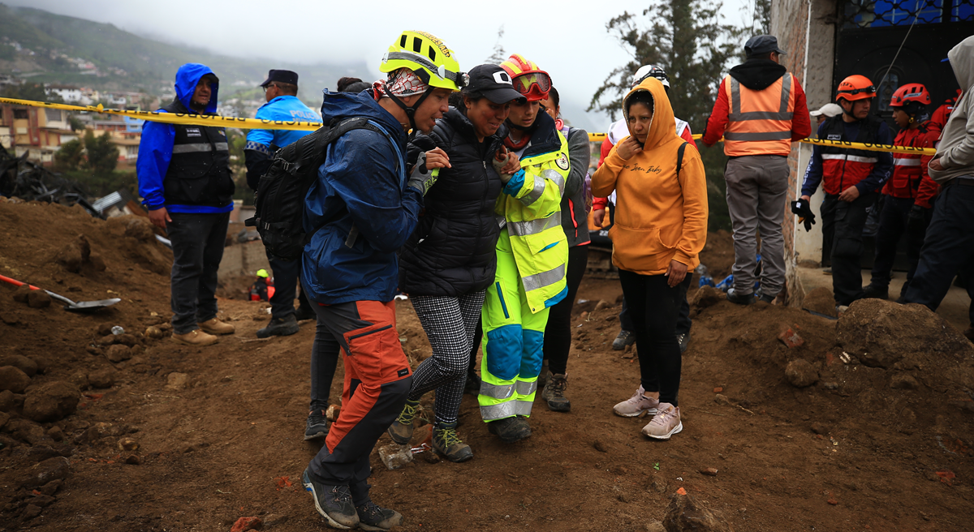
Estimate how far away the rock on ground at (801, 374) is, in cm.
433.6
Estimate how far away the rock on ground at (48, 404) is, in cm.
376.4
